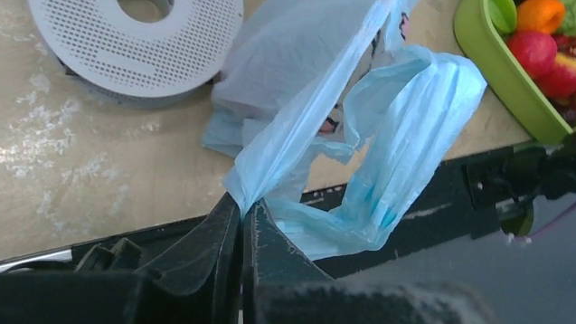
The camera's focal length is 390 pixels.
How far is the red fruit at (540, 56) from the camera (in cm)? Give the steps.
Actual span ≈ 7.4 cm
Opposite edges: (522, 32), (550, 69)
Span in the image = √((550 − 522)² + (69 − 32)²) = 46 px
Distance = focal length × actual span ÷ span in the image = 390 × 7.4 ÷ 46 = 62.7 cm
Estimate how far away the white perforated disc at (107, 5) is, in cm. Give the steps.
Actual span ≈ 19.5 cm
Opposite edges: (29, 5), (242, 5)
Span in the image = 242 − 29 = 213 px
Distance = focal length × actual span ÷ span in the image = 390 × 19.5 ÷ 213 = 35.7 cm
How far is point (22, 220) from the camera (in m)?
0.365
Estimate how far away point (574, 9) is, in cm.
65.7
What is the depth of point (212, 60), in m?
0.389
